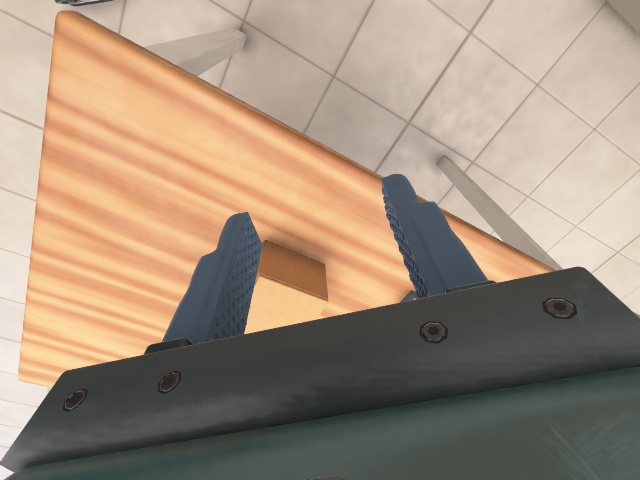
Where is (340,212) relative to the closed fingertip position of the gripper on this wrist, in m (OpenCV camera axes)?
(0.026, -0.022, 0.256)

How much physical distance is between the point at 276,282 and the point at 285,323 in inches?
2.33

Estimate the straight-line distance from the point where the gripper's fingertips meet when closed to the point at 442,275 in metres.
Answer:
0.077

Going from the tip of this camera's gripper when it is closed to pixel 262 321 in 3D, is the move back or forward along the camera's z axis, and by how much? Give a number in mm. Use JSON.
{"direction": "forward", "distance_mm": 240}

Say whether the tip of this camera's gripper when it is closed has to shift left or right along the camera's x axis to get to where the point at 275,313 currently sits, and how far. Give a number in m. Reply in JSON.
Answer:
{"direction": "left", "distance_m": 0.051}

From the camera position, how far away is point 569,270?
2.41 inches

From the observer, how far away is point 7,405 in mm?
1967

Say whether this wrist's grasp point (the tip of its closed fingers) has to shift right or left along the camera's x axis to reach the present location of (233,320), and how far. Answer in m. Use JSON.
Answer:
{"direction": "left", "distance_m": 0.028}

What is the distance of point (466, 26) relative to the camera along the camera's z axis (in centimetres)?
99.0

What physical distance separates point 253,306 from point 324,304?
82 millimetres

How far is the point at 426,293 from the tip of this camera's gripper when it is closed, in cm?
7.5

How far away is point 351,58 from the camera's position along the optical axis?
1.024 metres

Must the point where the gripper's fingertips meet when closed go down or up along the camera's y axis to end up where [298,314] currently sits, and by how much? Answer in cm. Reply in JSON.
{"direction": "down", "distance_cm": 10.0}

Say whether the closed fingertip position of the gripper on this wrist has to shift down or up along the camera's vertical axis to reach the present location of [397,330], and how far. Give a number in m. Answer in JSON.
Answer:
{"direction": "down", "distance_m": 0.028}

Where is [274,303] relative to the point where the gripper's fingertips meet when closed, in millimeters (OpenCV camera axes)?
(-51, 85, 230)

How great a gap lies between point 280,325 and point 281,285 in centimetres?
5.7

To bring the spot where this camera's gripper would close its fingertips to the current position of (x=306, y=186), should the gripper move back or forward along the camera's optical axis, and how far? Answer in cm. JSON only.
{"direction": "forward", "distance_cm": 23.5}

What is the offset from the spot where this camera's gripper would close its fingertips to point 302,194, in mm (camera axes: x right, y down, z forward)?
(-20, -41, 240)

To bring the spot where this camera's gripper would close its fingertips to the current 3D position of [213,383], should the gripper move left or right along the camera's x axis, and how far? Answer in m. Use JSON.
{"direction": "left", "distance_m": 0.019}

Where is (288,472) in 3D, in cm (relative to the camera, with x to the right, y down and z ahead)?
(-0.4, 3.1, 4.5)
